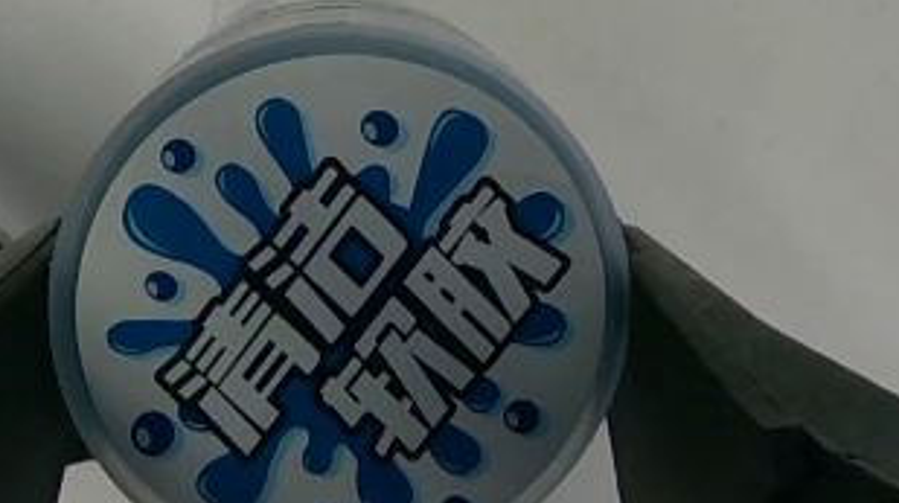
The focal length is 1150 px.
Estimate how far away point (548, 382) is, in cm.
12.7
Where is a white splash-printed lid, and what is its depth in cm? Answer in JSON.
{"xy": [338, 277], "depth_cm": 12.4}
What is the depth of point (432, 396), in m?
0.13
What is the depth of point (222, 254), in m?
0.12
